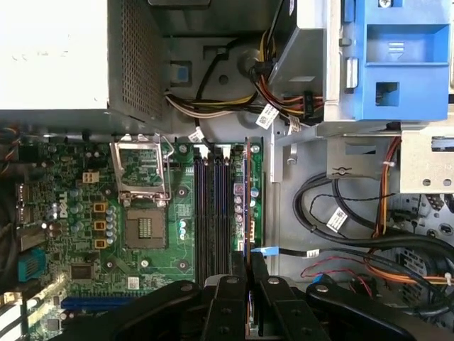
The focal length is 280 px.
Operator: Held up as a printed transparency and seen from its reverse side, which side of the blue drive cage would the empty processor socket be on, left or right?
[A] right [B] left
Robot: A
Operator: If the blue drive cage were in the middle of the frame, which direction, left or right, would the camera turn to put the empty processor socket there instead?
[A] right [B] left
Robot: B
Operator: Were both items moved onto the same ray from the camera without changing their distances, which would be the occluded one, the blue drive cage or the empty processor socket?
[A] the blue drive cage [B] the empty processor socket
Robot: B
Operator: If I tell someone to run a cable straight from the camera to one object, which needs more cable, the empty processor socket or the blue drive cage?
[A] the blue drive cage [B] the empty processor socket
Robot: B
